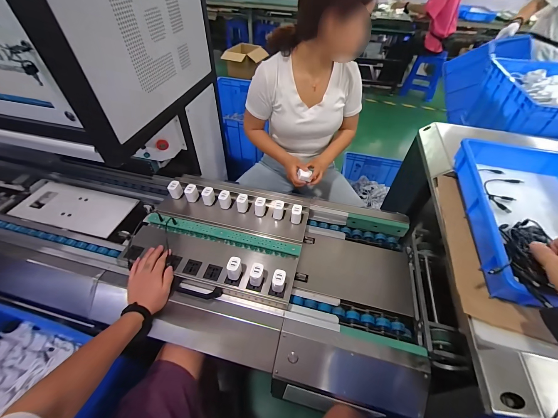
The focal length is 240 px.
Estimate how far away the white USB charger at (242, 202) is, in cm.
80.8
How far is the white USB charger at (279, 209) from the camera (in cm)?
78.0
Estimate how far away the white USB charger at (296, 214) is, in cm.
77.6
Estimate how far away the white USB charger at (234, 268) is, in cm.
64.2
